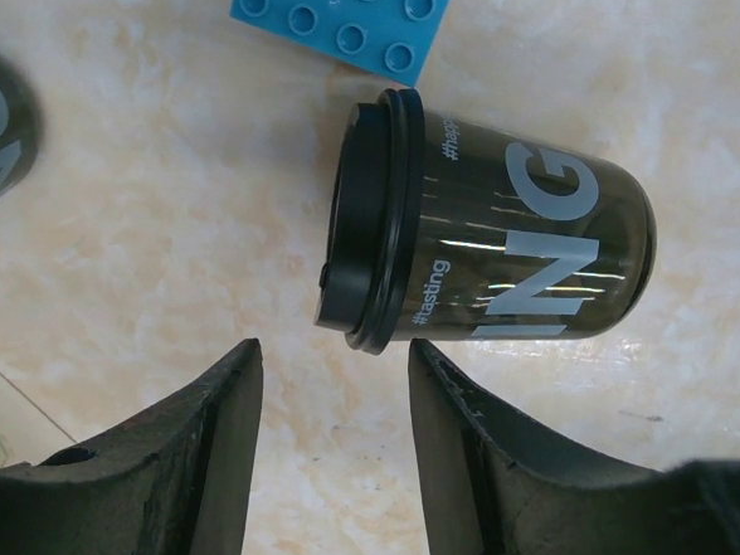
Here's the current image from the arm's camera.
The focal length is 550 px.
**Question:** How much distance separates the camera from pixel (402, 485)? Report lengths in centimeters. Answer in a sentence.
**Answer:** From the viewpoint of this photo, pixel (402, 485) is 32.1 cm away.

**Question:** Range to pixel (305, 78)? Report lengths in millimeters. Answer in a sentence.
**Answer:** In camera coordinates, pixel (305, 78) has a depth of 214 mm.

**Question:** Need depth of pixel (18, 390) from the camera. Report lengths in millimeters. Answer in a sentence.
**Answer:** From where the picture was taken, pixel (18, 390) is about 315 mm away.

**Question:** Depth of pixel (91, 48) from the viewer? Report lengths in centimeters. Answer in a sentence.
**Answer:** The distance from the camera to pixel (91, 48) is 21.6 cm.

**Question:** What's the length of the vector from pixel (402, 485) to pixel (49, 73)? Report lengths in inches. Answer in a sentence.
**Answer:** Going straight from pixel (402, 485) to pixel (49, 73) covers 10.9 in.

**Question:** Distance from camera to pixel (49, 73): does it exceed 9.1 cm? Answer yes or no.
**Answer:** yes

